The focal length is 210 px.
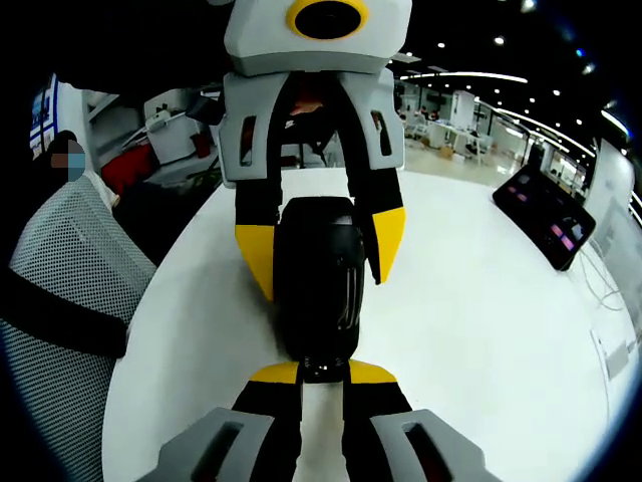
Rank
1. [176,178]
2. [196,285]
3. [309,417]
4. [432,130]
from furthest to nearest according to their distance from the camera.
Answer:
[432,130] > [176,178] > [196,285] > [309,417]

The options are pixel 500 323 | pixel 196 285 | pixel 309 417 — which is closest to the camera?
pixel 309 417

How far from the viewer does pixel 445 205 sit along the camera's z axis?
0.30 m

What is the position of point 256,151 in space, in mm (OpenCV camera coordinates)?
(-33, -52, 92)

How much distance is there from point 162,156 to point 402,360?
4.447 feet

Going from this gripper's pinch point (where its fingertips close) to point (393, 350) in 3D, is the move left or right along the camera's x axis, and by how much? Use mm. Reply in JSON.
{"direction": "right", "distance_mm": 46}

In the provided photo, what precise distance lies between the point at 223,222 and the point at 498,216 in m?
0.47

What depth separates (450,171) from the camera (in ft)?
7.92

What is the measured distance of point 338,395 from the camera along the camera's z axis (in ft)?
0.38

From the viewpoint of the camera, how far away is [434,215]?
0.897ft

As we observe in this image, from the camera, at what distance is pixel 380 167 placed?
105 mm

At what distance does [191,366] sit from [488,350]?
23.4 cm

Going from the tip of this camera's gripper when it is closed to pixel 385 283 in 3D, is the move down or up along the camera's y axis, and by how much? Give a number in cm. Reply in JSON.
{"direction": "up", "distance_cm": 3.8}

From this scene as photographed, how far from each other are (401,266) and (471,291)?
79mm

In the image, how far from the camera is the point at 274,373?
0.284ft

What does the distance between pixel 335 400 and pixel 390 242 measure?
0.10 m

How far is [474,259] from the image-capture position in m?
0.20

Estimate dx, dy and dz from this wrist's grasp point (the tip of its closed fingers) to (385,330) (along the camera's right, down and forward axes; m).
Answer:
(0.043, -0.007, 0.022)

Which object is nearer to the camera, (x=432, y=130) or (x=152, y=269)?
(x=152, y=269)

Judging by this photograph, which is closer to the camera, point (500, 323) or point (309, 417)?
point (309, 417)

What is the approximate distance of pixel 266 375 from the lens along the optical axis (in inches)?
3.30

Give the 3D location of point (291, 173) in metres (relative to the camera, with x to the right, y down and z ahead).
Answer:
(-0.064, -0.171, 0.409)

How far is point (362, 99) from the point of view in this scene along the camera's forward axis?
0.09 metres

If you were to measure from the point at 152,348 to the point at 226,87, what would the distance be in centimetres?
19.9

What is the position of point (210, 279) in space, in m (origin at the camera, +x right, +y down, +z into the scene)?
(-0.112, 0.023, 0.190)

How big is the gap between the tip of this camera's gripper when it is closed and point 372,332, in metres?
0.04
